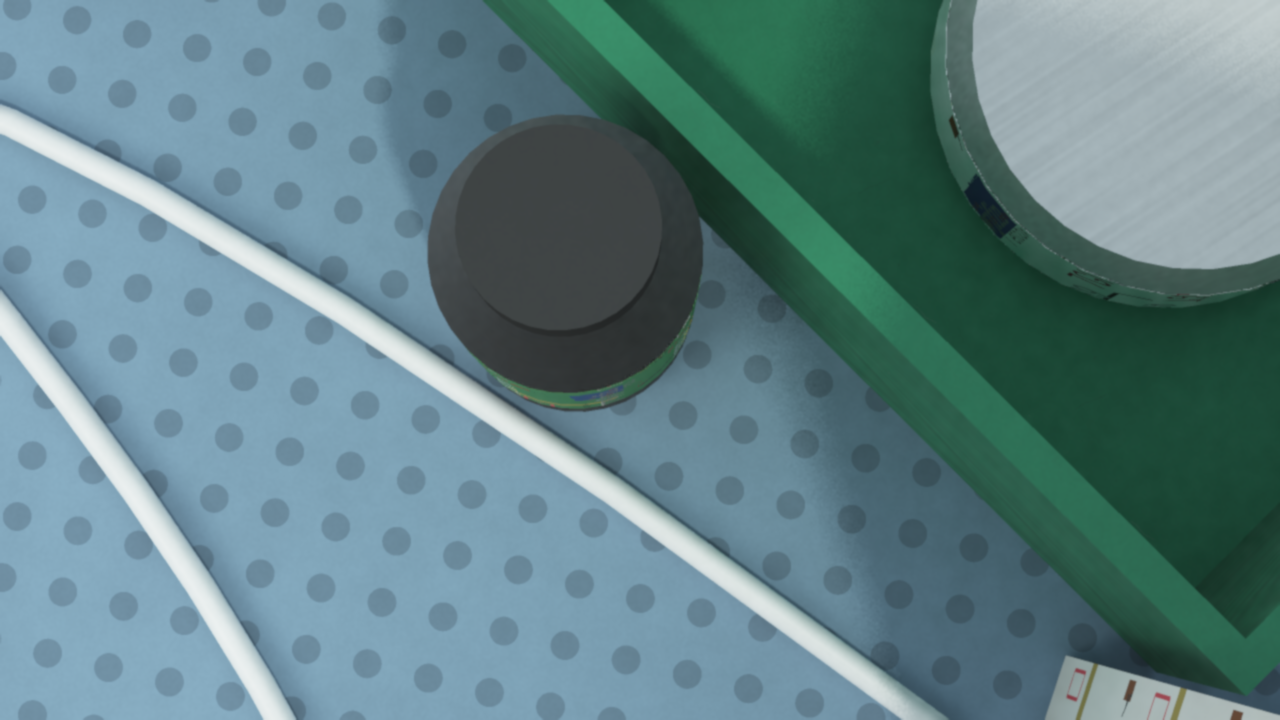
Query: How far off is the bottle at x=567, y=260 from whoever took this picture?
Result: Approximately 39.3 cm.
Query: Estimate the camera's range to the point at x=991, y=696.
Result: Approximately 49.8 cm.
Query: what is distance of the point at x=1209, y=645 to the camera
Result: Approximately 42.4 cm.
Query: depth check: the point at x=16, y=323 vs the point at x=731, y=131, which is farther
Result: The point at x=16, y=323.
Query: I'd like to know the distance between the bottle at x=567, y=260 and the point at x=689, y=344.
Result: Approximately 11.2 cm.
